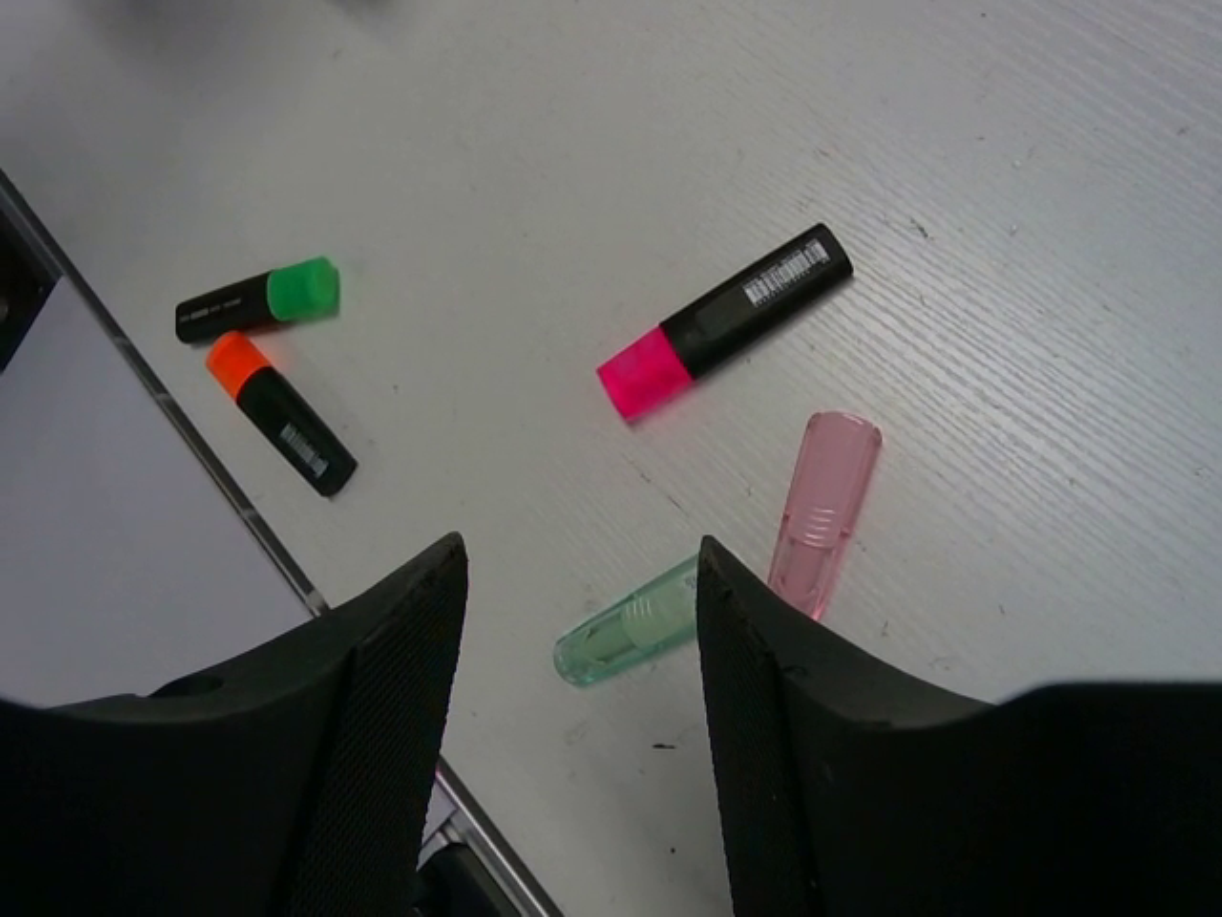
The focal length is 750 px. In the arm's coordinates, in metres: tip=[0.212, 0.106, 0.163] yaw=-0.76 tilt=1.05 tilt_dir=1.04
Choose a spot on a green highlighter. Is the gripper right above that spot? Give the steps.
Green highlighter: at (652, 619)
Spot straight below the gripper: (739, 557)
Offset right in the image ≈ -0.032 m
Offset up in the image ≈ -0.025 m
Image right, in the arm's axes = (cos(yaw), sin(yaw)) = (cos(-0.76), sin(-0.76)) = (0.725, -0.689)
Image up, in the arm's axes = (-sin(yaw), cos(yaw)) = (0.689, 0.725)
Move = offset right × image right + offset up × image up = -0.032 × (0.725, -0.689) + (-0.025) × (0.689, 0.725) = (-0.040, 0.004) m
Goal = tip + move = (0.212, 0.106) + (-0.040, 0.004) = (0.172, 0.110) m
Distance to move = √((-0.040)² + 0.004²) = 0.040 m
Lined up (within 0.02 m)? 0.040 ≥ 0.02, so no
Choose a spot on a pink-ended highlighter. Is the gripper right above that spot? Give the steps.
Pink-ended highlighter: at (842, 444)
Spot straight below the gripper: (739, 557)
Offset right in the image ≈ 0.041 m
Offset up in the image ≈ 0.040 m
Image right, in the arm's axes = (cos(yaw), sin(yaw)) = (cos(-0.76), sin(-0.76)) = (0.725, -0.689)
Image up, in the arm's axes = (-sin(yaw), cos(yaw)) = (0.689, 0.725)
Move = offset right × image right + offset up × image up = 0.041 × (0.725, -0.689) + 0.040 × (0.689, 0.725) = (0.057, 0.001) m
Goal = tip + move = (0.212, 0.106) + (0.057, 0.001) = (0.269, 0.107) m
Distance to move = √(0.057² + 0.001²) = 0.057 m
Lined up (within 0.02 m)? 0.057 ≥ 0.02, so no
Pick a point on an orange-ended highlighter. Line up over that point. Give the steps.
Orange-ended highlighter: at (264, 396)
Spot straight below the gripper: (739, 557)
Offset right in the image ≈ -0.233 m
Offset up in the image ≈ 0.078 m
Image right, in the arm's axes = (cos(yaw), sin(yaw)) = (cos(-0.76), sin(-0.76)) = (0.725, -0.689)
Image up, in the arm's axes = (-sin(yaw), cos(yaw)) = (0.689, 0.725)
Move = offset right × image right + offset up × image up = -0.233 × (0.725, -0.689) + 0.078 × (0.689, 0.725) = (-0.115, 0.217) m
Goal = tip + move = (0.212, 0.106) + (-0.115, 0.217) = (0.097, 0.323) m
Distance to move = √((-0.115)² + 0.217²) = 0.246 m
Lined up before the move (within 0.02 m)? 0.246 ≥ 0.02, so no
